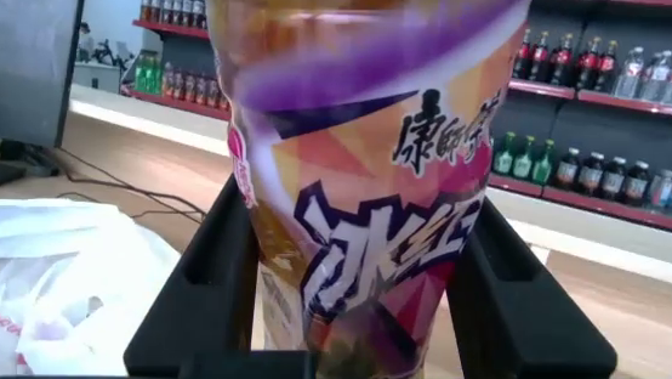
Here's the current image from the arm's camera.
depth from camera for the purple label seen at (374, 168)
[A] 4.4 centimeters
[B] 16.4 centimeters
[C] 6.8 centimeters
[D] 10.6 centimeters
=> [C] 6.8 centimeters
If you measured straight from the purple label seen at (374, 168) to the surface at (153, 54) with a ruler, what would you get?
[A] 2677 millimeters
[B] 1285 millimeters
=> [A] 2677 millimeters
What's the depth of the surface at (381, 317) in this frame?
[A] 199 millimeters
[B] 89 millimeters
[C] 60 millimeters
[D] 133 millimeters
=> [B] 89 millimeters
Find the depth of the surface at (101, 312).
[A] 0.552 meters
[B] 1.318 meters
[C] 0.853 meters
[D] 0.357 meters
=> [D] 0.357 meters
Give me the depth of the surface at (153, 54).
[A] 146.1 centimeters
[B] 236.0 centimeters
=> [B] 236.0 centimeters
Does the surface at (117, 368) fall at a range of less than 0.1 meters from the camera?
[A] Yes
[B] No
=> [B] No
